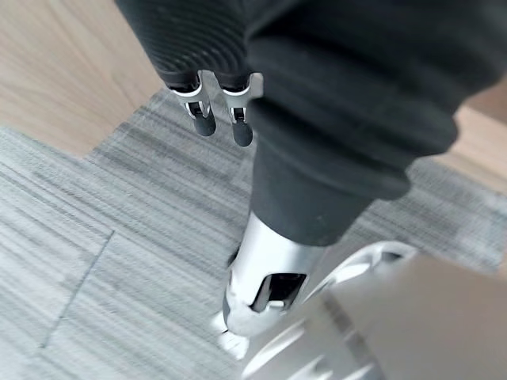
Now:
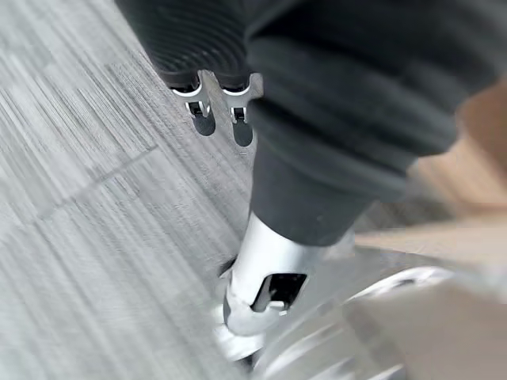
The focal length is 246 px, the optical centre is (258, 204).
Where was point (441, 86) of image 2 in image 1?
on the gripper
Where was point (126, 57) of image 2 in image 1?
[48, 156]
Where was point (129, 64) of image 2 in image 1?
[54, 162]
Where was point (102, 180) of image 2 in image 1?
[79, 287]
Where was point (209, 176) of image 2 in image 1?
[177, 239]
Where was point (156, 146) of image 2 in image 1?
[114, 231]
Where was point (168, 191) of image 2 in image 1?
[144, 271]
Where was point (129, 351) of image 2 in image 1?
out of view
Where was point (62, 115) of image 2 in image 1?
[15, 242]
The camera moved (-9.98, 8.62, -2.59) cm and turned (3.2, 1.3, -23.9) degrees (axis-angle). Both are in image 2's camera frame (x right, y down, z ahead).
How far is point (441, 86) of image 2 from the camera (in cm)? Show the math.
Same point in image 1: it moves with the camera, so can't triangulate
Depth by eye ≈ 4.8 cm
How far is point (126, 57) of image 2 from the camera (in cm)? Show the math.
Same point in image 1: (48, 156)
Lens distortion: small
With the camera's turn undone = (48, 156) rotated by (-3.2, -1.3, 23.9) degrees = (77, 87)
Parallax in x = 77 − 126 = -49 px
Pixels from centre = 77 − 258 = -181 px
Depth = (focal length × move right − pixels from centre × move ahead) / parallax = (246 × (-9.98) − (-181) × (-2.59)) / (-49) = (-2455.08 − 468.79) / (-49) = -2923.87 / (-49) = 59.7 cm
